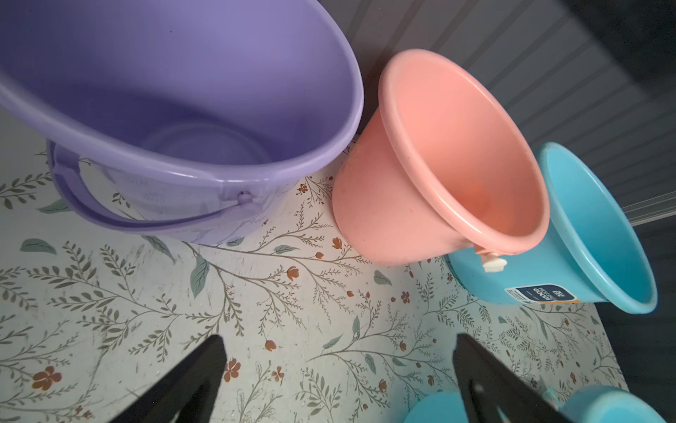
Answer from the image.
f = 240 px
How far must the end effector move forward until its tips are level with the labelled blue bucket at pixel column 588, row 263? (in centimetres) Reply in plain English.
Moving straight along its axis, the tool tip reaches the level of the labelled blue bucket at pixel column 588, row 263 after 13.2 cm.
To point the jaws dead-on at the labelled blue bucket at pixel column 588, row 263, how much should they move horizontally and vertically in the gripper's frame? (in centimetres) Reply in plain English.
The alignment correction needed for the labelled blue bucket at pixel column 588, row 263 in the gripper's frame is 25.7 cm right and 6.6 cm down.
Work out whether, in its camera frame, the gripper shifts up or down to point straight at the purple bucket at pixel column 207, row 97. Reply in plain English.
To face the purple bucket at pixel column 207, row 97 head-on, the arm should shift in its camera frame up.
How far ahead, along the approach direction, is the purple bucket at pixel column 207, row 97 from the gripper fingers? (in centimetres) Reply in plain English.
Projected onto the approach axis, the distance from the fingertips to the purple bucket at pixel column 207, row 97 comes to 23.7 cm.
